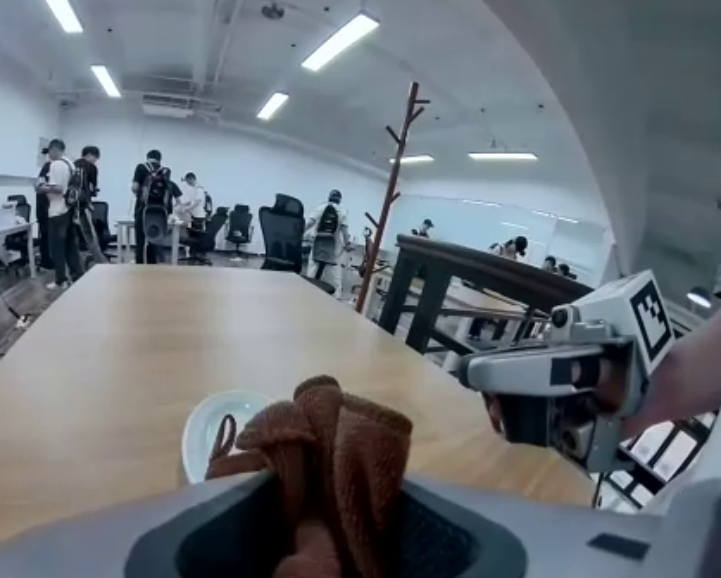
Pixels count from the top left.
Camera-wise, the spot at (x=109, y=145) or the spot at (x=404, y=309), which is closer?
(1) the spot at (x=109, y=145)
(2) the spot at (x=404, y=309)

2

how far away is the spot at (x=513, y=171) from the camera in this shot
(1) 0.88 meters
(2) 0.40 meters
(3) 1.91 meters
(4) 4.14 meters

4

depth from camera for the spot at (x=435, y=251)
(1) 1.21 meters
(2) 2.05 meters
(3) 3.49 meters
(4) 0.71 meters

4

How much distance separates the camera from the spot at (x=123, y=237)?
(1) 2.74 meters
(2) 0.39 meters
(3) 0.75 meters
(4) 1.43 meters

1

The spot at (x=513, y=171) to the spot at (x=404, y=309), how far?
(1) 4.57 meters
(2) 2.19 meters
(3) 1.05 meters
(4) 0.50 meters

1

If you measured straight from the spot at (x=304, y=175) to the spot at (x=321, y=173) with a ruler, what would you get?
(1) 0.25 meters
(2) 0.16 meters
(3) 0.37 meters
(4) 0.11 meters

3

